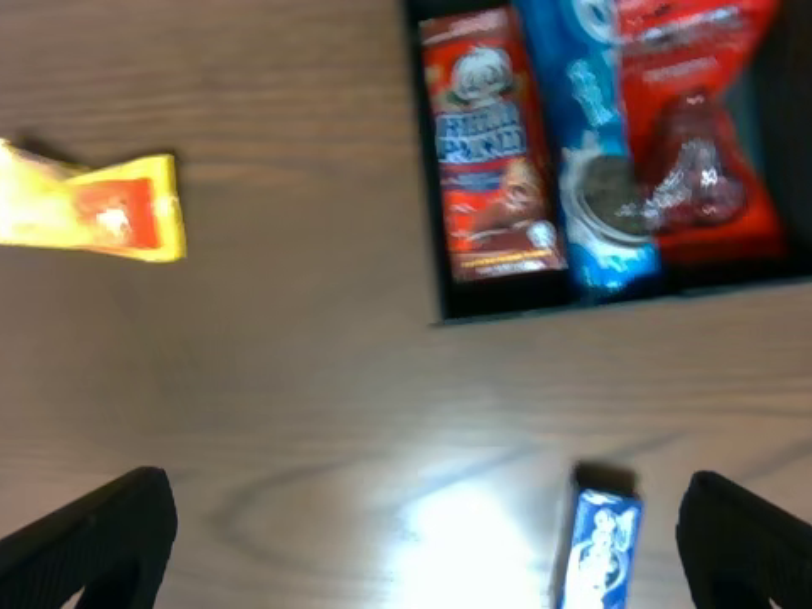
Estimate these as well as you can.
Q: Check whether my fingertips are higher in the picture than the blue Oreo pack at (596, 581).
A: Yes.
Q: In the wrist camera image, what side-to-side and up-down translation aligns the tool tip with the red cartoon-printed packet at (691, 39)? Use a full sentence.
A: To face the red cartoon-printed packet at (691, 39) head-on, the hand should translate 0.138 m to the right and 0.072 m up.
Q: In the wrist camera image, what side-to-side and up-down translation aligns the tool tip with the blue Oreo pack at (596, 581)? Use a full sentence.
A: To face the blue Oreo pack at (596, 581) head-on, the hand should translate 0.098 m to the right and 0.201 m down.
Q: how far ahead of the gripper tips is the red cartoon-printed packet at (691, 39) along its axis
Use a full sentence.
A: Projected onto the approach axis, the distance from the fingertips to the red cartoon-printed packet at (691, 39) comes to 0.241 m.
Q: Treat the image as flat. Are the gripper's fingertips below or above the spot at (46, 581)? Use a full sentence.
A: In the image, the gripper's fingertips are above the spot at (46, 581).
